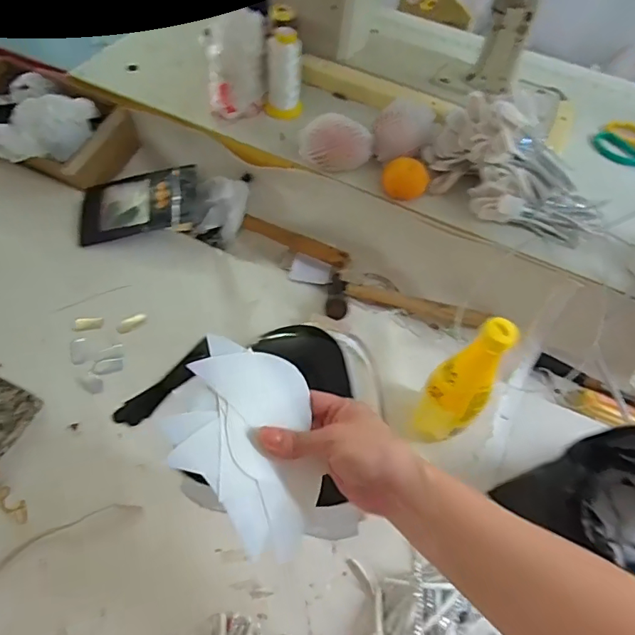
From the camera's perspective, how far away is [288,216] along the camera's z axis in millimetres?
810

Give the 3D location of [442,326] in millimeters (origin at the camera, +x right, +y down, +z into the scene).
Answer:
(183, 13, 727)

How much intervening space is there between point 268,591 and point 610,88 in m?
1.01

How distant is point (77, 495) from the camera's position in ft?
1.78

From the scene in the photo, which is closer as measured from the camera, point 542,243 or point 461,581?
point 461,581

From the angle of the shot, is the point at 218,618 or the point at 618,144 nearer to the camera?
the point at 218,618

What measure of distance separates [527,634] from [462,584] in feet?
0.15

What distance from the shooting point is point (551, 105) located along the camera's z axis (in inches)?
34.71

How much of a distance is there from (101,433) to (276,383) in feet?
0.96

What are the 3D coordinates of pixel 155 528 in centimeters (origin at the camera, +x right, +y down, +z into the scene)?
(-17.3, 22.5, 53.0)

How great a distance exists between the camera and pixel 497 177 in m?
0.66

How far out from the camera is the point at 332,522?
52.6 centimetres

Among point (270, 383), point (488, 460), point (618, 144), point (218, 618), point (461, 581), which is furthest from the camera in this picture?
point (618, 144)

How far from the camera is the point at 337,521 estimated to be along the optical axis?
526 millimetres

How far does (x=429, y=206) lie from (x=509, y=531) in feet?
1.59

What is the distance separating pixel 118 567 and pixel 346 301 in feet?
1.37

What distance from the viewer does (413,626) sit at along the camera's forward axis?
463mm

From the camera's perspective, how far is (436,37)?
0.93m

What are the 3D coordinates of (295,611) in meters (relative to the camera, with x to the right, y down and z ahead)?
(-0.021, 0.290, 0.490)

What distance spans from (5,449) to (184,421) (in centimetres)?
31.5

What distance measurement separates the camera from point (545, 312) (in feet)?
2.29

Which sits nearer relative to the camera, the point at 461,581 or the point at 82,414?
the point at 461,581

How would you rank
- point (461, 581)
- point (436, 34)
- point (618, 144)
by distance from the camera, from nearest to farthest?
point (461, 581)
point (618, 144)
point (436, 34)
